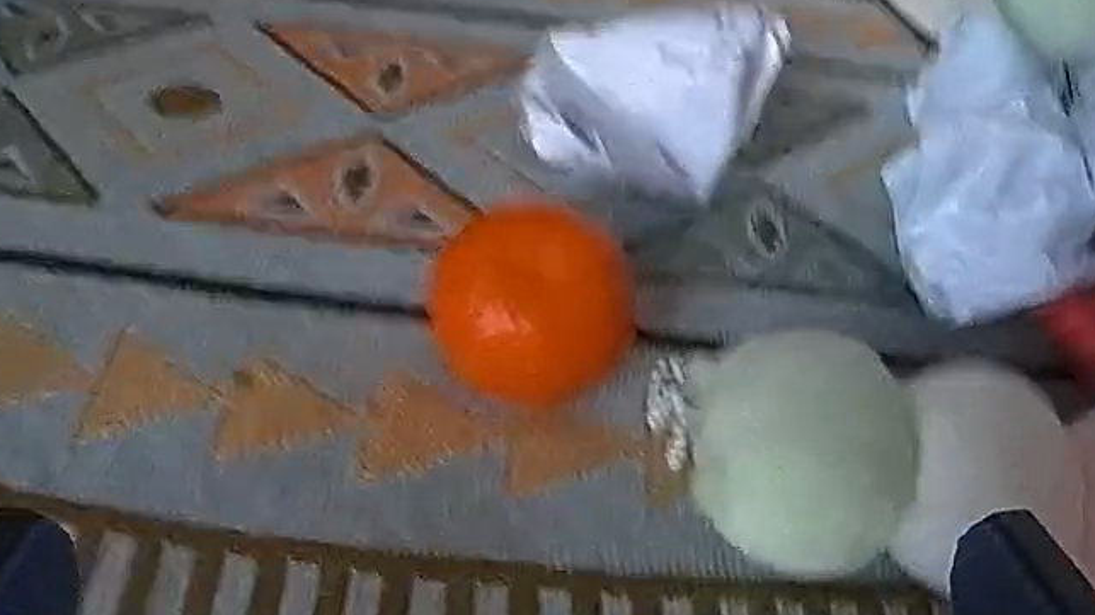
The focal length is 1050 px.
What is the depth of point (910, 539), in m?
0.17
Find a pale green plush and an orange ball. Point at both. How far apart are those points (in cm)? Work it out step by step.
Pale green plush: at (799, 454), depth ≈ 16.6 cm
Orange ball: at (530, 298), depth ≈ 18.6 cm
Gap in the image plane ≈ 5.1 cm
Depth gap = 18.6 - 16.6 = 2.0 cm
Straight-line distance = √(gap in the image plane² + depth gap²) = √(5.1² + 2.0²) = 5.5 cm
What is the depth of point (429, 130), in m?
0.26
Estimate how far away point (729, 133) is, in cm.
24.6
